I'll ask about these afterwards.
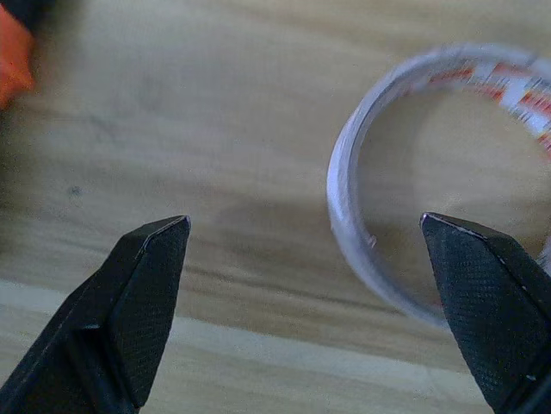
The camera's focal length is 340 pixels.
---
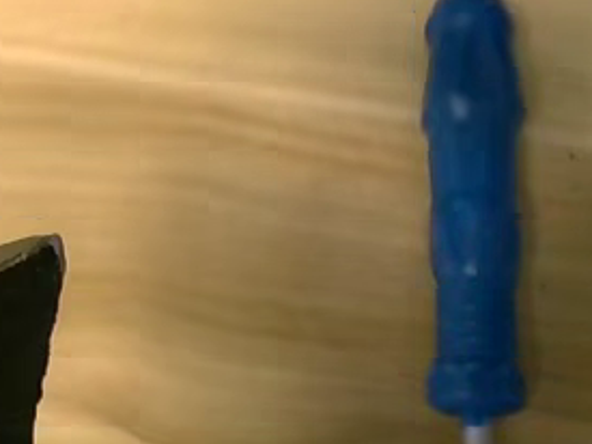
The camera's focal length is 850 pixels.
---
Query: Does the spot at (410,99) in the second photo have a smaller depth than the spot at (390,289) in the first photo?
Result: No
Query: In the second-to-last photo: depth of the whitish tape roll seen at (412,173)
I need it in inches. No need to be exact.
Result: 5
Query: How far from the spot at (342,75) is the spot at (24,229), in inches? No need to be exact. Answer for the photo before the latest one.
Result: 5
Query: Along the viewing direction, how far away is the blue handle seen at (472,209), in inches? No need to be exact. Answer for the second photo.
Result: 6
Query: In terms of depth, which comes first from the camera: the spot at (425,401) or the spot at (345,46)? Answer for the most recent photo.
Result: spot at (425,401)
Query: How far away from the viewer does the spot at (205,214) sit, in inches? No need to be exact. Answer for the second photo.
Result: 7
